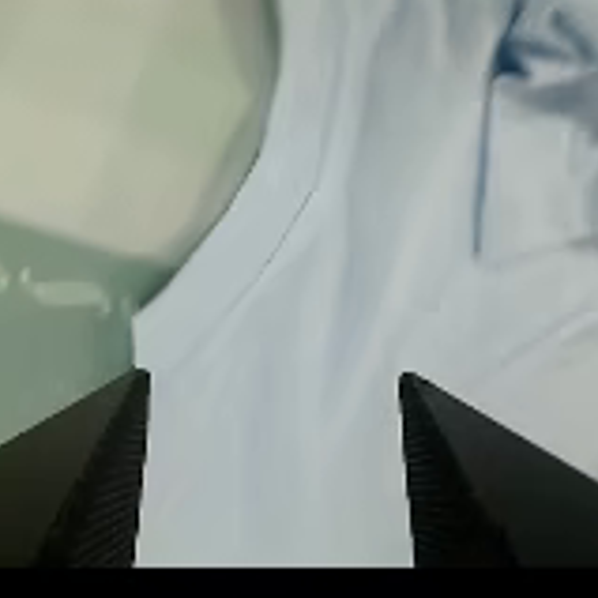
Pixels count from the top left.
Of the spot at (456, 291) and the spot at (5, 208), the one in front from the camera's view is the spot at (5, 208).
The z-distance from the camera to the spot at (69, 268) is 28.9 centimetres.
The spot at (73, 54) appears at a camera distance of 27.0 centimetres.
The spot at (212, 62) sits 29.5 centimetres from the camera.
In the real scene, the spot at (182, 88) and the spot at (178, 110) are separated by 0.7 centimetres, point to point.
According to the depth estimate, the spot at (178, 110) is 29.3 centimetres from the camera.
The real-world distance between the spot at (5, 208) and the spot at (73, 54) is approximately 5.1 centimetres.
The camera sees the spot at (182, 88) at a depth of 29.2 centimetres.
